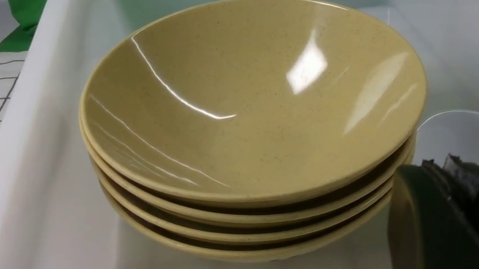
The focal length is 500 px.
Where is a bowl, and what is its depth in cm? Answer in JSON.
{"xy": [252, 101], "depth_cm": 41.9}
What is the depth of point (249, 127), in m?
0.41
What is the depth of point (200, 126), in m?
0.40
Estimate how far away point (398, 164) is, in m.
0.28
